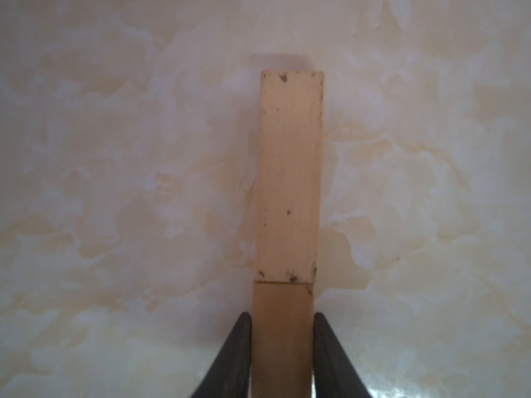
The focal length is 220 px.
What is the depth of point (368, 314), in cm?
9.9
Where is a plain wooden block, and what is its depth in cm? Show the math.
Location: (283, 301)
Edge pixels: (252, 339), (312, 341)
Size in the image = √((312 - 252)² + (341 - 339)²) = 60 px
Real size ≈ 2.2 cm
Distance from the camera = focal length × real size / size in the image = 220 × 2.2 / 60 = 8.1 cm
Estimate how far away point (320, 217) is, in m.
0.099
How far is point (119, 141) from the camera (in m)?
0.101
